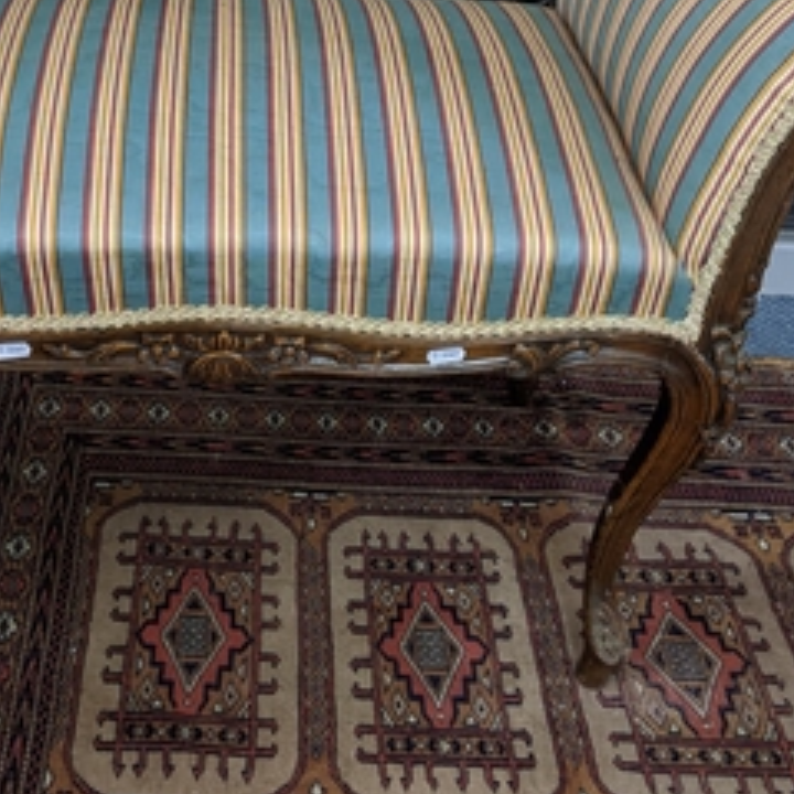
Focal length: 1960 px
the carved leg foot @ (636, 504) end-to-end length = 30 cm
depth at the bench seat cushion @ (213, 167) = 168 cm
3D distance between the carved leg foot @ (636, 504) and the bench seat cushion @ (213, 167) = 50 cm
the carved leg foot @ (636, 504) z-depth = 178 cm
